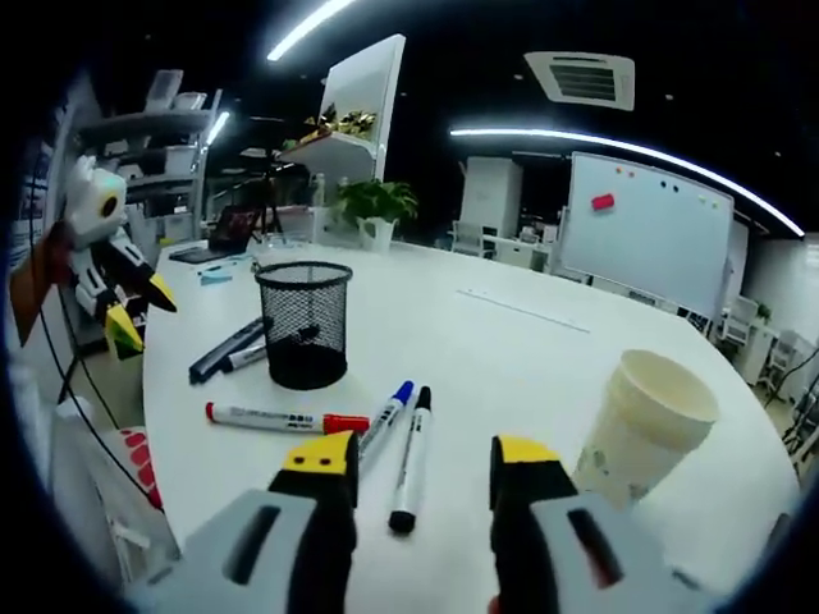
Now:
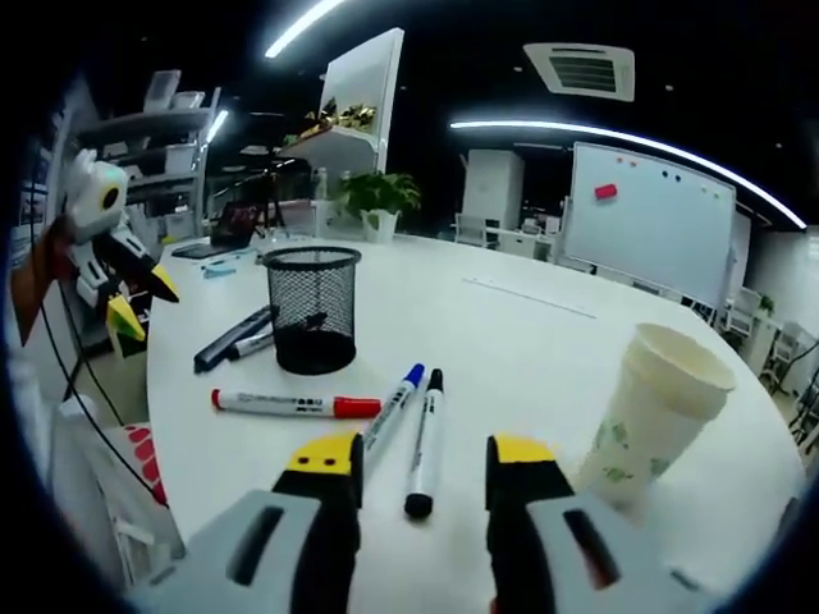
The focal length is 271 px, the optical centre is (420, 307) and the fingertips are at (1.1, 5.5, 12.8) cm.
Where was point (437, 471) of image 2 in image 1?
[421, 490]
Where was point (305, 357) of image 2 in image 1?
[297, 371]
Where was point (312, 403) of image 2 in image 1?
[303, 419]
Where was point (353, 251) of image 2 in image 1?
[345, 267]
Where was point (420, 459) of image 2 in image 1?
[405, 478]
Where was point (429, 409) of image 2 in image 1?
[416, 429]
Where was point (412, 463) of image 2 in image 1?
[397, 481]
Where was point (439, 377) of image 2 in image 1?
[427, 396]
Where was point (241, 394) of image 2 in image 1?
[234, 408]
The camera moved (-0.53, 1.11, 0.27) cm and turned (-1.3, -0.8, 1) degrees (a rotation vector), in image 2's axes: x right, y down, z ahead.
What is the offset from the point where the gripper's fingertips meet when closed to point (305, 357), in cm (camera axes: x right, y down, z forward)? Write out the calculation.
Match in image 1: (297, 371)
Lens distortion: too large to triangulate
Depth by eye ≈ 21.0 cm
Right of the camera ≈ -9.7 cm
Down from the camera ≈ 4.2 cm
Offset = (right, down, depth) − fingertips = (-9.7, 4.2, 21.0) − (1.1, 5.5, 12.8) = (-10.8, -1.3, 8.2) cm
Would closing now pinch that exact spot? no
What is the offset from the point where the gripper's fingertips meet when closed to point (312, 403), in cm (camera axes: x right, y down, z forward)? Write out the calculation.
Match in image 1: (303, 419)
Lens distortion: too large to triangulate
Depth by eye ≈ 16.7 cm
Right of the camera ≈ -7.4 cm
Down from the camera ≈ 6.6 cm
Offset = (right, down, depth) − fingertips = (-7.4, 6.6, 16.7) − (1.1, 5.5, 12.8) = (-8.5, 1.1, 3.9) cm
Would closing now pinch that exact spot? no
